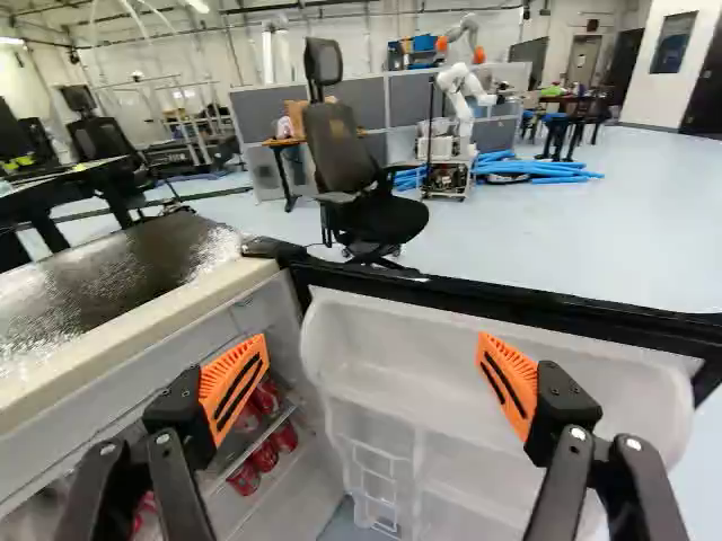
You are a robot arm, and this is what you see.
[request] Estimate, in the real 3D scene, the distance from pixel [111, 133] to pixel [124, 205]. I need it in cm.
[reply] 71.0 cm
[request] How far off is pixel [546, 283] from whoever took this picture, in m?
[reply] 1.589 m
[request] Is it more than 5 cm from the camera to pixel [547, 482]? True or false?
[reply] True
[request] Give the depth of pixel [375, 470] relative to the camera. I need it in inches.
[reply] 19.1 in
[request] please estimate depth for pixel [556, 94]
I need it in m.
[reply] 4.947 m
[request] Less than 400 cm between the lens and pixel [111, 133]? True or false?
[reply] True
